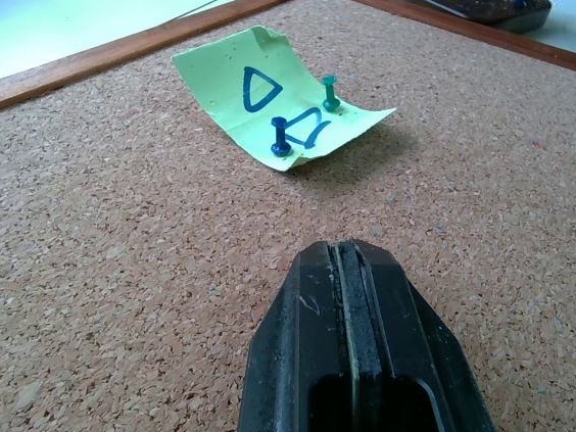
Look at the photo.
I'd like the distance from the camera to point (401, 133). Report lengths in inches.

6.2in, roughly.

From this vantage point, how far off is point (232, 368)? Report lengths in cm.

9.1cm or so.

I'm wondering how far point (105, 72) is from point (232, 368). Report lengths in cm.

The distance is about 15.3cm.

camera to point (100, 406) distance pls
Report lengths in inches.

Estimated at 3.3in.

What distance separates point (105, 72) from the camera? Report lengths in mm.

184mm from the camera.

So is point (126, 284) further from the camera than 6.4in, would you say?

no

